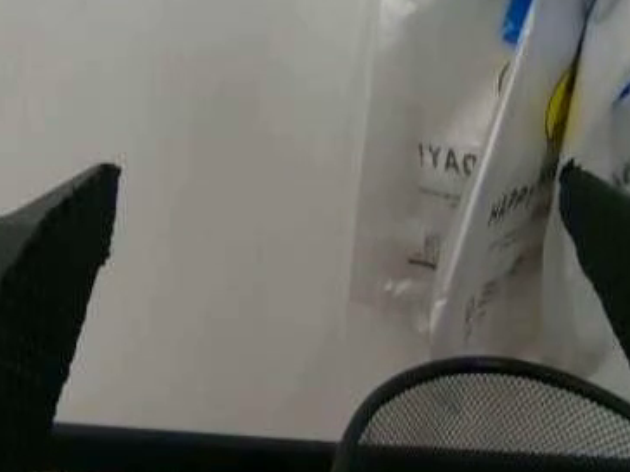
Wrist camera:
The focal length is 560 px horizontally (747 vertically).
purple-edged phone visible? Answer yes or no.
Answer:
no
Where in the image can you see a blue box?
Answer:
I can't spot any blue box.
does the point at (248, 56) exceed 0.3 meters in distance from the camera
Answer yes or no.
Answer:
yes
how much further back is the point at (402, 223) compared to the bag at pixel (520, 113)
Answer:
0.100 meters
